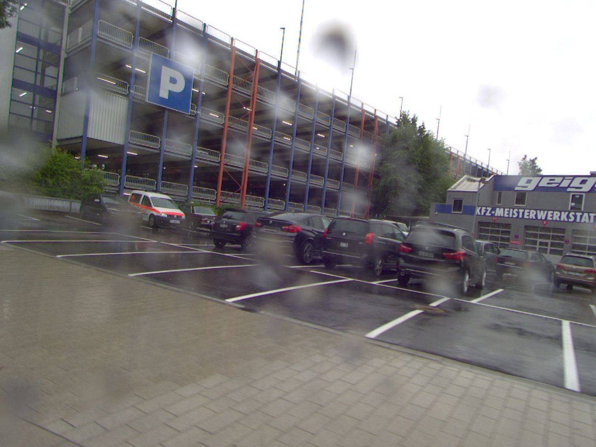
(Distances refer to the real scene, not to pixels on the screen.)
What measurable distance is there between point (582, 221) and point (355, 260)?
108ft

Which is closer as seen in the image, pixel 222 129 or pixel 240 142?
pixel 222 129

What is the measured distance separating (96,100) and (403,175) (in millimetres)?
31033

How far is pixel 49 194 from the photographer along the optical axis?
2366cm

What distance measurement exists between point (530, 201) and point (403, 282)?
125ft

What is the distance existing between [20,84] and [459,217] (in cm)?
3923

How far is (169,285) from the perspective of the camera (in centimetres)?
763

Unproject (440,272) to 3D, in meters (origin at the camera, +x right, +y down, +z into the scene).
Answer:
(3.48, 1.15, 10.06)

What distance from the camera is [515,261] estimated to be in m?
19.2

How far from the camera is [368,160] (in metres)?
59.6

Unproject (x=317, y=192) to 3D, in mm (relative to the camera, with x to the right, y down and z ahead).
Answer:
(2295, -3466, 48655)

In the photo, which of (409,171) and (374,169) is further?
(374,169)

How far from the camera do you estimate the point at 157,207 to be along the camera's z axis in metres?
23.1

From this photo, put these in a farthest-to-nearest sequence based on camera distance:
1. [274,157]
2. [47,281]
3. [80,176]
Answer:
[274,157], [80,176], [47,281]

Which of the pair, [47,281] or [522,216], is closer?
[47,281]

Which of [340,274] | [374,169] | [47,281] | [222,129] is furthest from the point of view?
[374,169]

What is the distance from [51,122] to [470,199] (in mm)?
37596

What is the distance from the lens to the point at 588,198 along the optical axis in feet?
126

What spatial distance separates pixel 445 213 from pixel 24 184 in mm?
37520

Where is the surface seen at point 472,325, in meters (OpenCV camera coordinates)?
(2.89, 1.63, 6.78)

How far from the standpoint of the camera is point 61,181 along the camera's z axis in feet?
78.3

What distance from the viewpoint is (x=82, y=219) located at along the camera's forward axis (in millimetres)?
22764

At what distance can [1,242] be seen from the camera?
1100 centimetres
